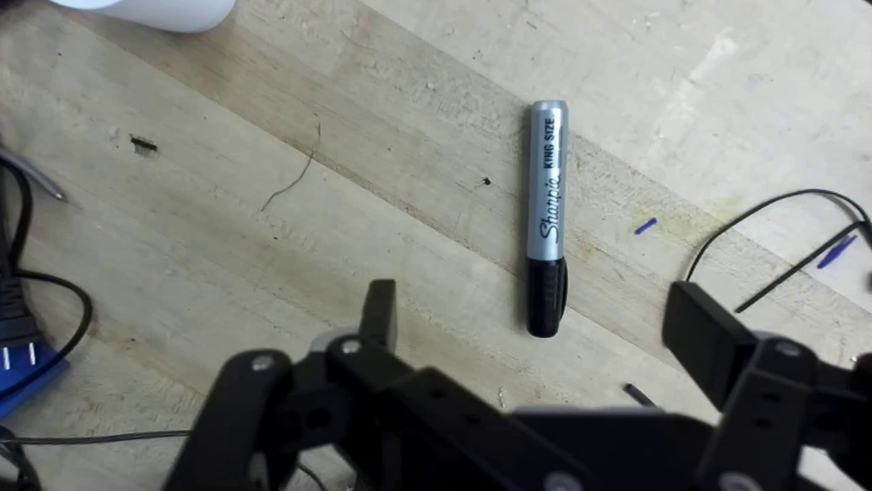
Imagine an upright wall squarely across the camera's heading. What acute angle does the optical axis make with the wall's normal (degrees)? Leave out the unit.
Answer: 76
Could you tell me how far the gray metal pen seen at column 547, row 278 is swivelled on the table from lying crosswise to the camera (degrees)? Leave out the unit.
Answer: 87
